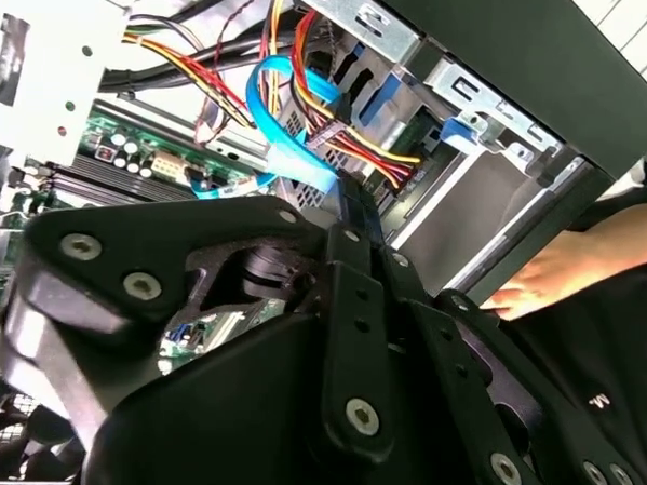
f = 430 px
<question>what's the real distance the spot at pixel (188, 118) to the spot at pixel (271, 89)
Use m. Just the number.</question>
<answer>0.09</answer>
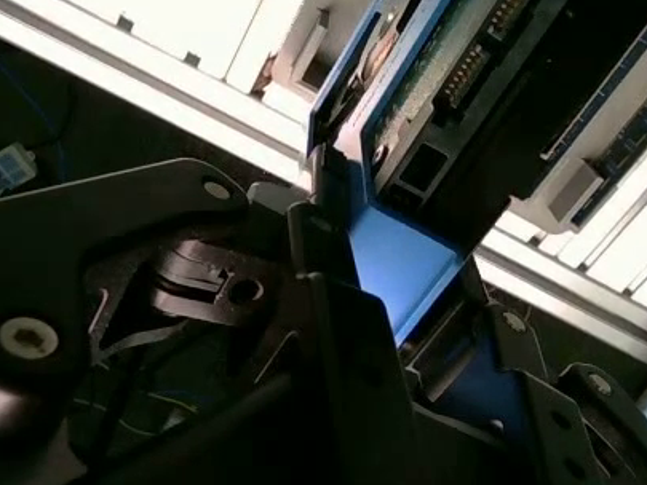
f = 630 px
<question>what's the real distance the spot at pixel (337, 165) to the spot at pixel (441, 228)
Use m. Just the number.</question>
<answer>0.03</answer>
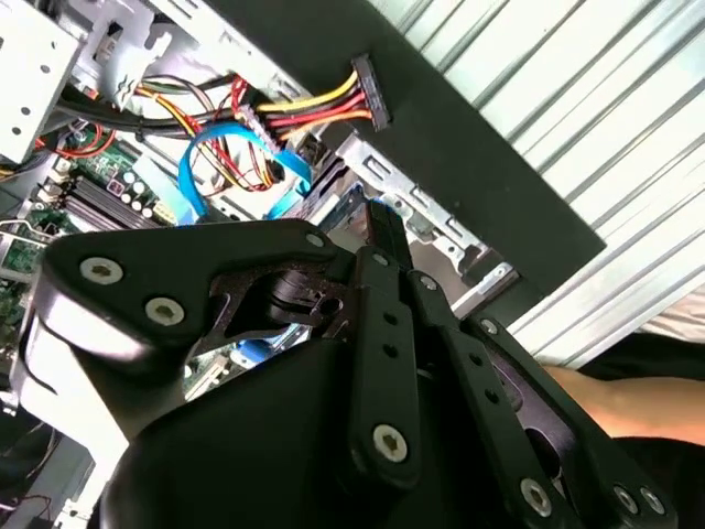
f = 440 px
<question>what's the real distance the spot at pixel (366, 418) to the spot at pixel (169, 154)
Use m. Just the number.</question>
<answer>0.33</answer>
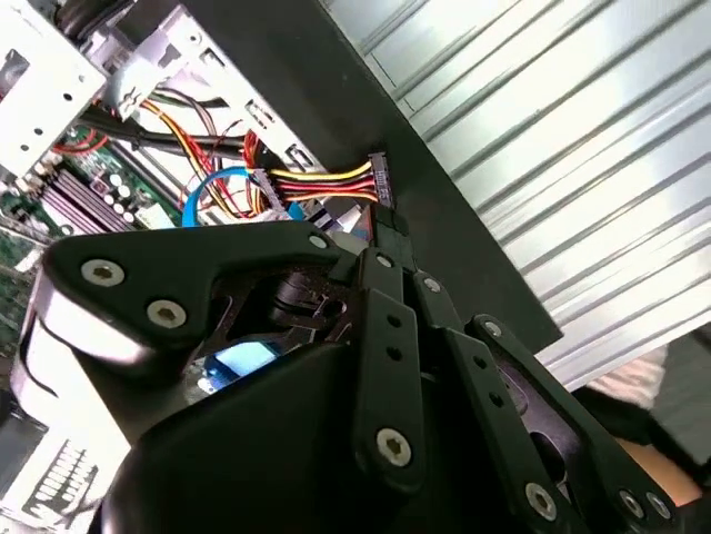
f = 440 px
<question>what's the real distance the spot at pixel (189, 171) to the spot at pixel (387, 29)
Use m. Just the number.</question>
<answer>0.18</answer>
